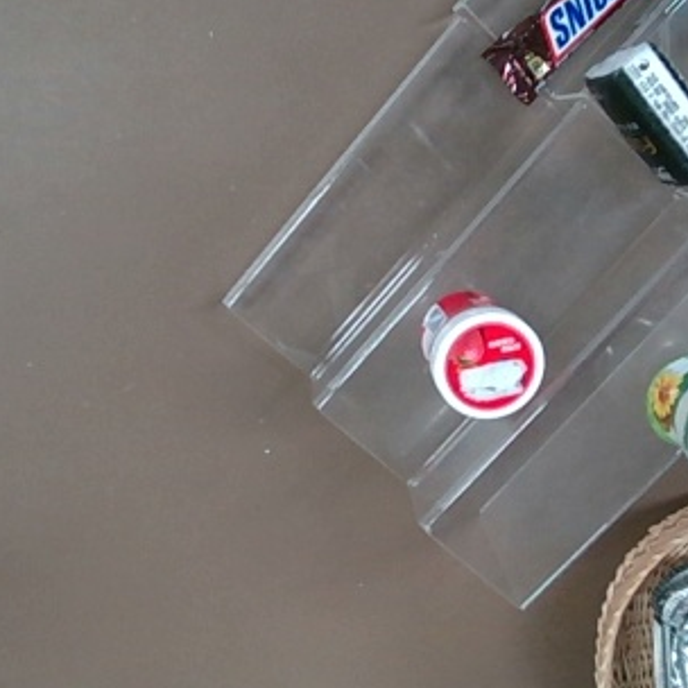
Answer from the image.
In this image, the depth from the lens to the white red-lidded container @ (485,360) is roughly 15 inches.
